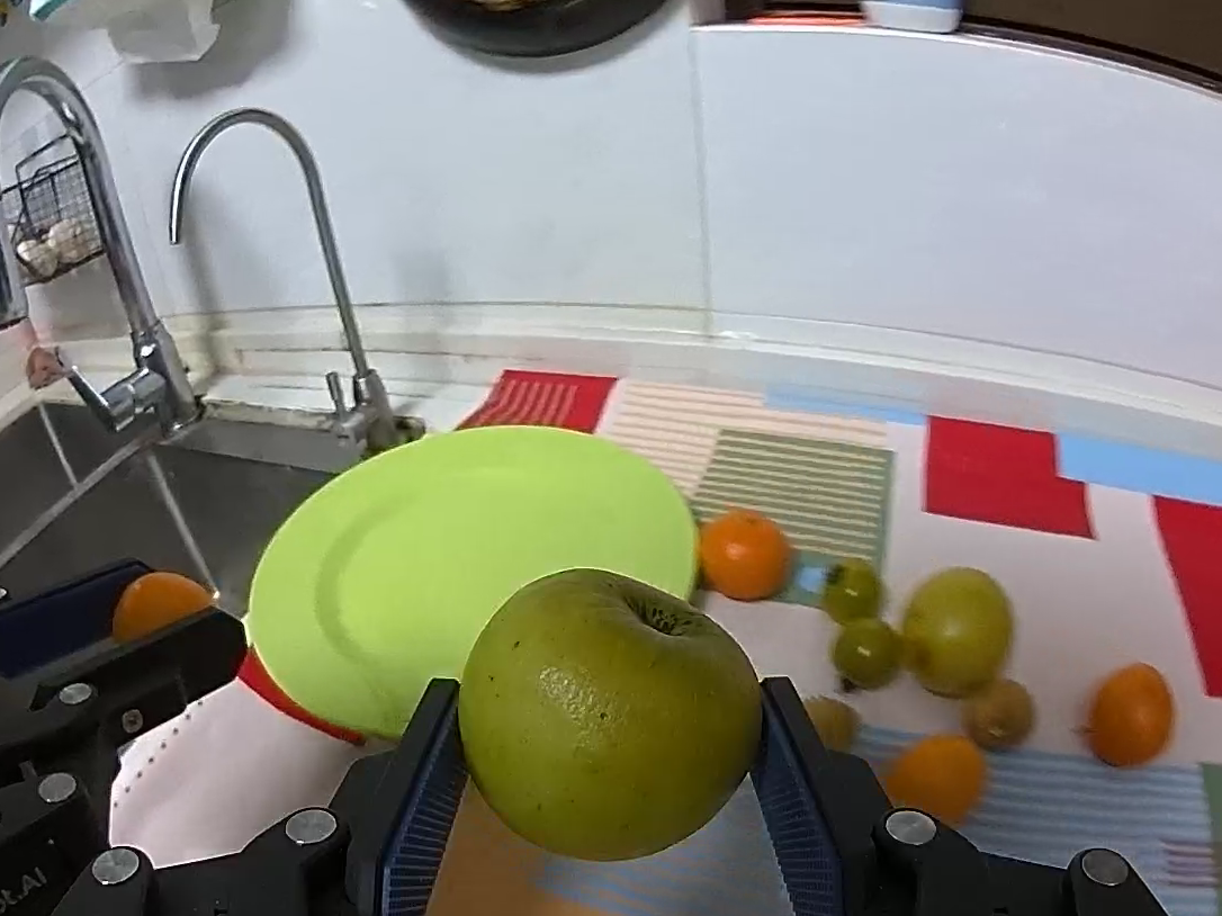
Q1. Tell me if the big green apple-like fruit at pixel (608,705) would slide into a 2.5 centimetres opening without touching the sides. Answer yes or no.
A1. no

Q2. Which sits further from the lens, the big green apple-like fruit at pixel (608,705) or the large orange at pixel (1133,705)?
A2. the large orange

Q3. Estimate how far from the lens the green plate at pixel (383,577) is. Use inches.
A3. around 13.4 inches

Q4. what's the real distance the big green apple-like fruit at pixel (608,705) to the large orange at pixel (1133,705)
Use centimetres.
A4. around 23.0 centimetres

